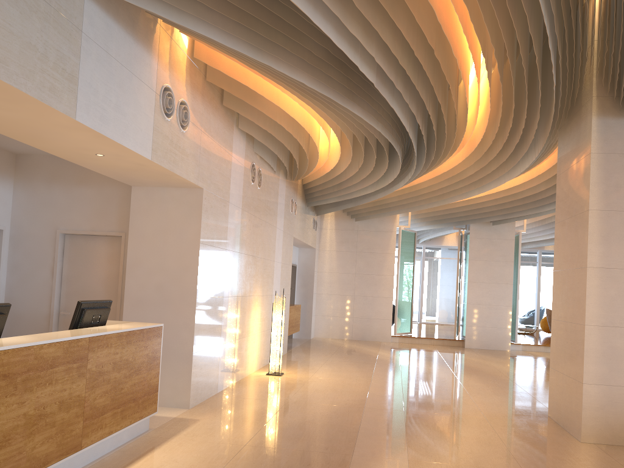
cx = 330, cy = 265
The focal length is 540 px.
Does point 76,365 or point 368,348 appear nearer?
point 76,365

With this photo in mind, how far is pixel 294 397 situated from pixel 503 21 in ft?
16.8

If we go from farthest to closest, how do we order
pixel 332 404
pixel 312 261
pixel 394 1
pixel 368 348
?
1. pixel 312 261
2. pixel 368 348
3. pixel 332 404
4. pixel 394 1

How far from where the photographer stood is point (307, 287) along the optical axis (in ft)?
51.1

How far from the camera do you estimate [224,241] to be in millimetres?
7299

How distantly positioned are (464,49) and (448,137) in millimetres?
3025

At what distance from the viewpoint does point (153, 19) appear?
4954 millimetres

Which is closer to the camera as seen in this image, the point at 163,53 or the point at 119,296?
the point at 163,53

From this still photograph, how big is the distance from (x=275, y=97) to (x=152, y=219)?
91.4 inches

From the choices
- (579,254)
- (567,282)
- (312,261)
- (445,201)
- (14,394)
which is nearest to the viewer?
(14,394)

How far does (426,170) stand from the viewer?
10111 millimetres

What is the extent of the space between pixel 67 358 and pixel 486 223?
1323cm

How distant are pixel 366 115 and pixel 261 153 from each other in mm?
2888

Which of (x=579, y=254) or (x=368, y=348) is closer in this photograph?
(x=579, y=254)

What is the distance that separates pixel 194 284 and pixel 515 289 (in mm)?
11644

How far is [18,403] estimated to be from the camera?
3.40 meters

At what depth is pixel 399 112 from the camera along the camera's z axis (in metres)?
6.20

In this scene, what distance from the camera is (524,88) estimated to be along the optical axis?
22.8 ft

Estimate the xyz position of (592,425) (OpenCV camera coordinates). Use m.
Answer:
(2.79, 1.71, 5.76)

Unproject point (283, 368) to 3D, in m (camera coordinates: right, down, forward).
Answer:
(-0.86, 1.87, 9.79)

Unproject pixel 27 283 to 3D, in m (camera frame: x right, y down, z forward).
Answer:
(-3.83, 0.23, 6.84)

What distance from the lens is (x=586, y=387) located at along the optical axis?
579 cm

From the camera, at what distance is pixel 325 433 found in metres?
5.58
